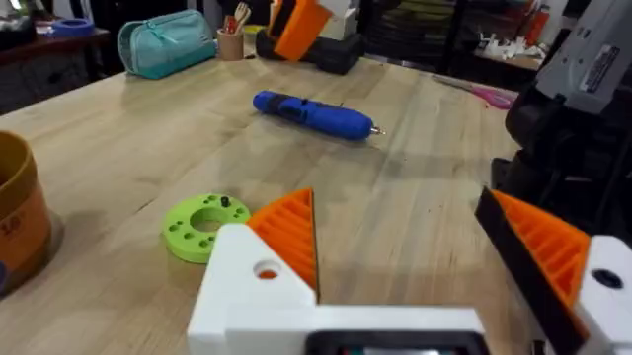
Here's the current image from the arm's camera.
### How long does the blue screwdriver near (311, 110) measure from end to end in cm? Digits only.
22.2

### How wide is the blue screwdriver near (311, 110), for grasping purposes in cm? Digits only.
4.7

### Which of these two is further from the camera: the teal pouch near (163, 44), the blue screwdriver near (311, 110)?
teal pouch

